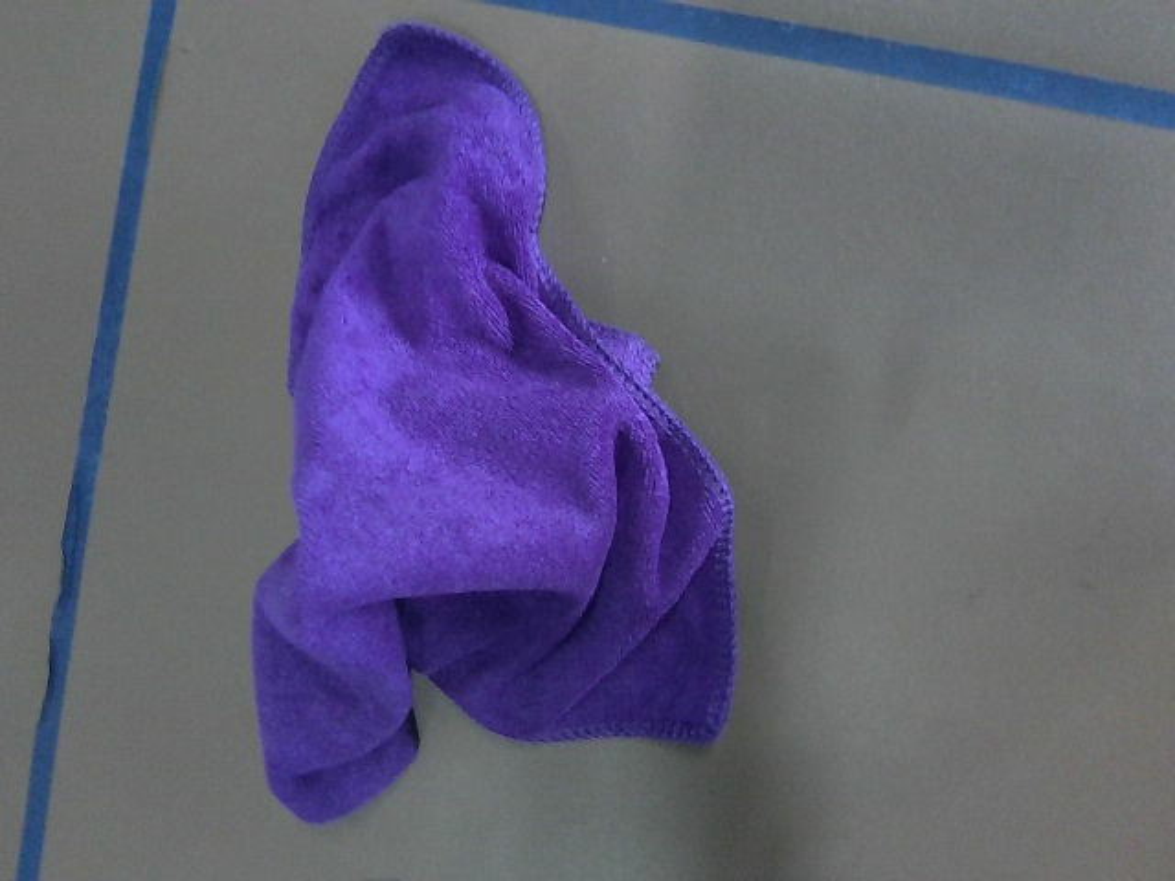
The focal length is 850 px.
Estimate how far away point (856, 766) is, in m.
0.273
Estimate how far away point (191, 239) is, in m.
0.297
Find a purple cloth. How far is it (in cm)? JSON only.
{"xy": [516, 522], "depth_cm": 22.5}
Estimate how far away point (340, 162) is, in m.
0.279
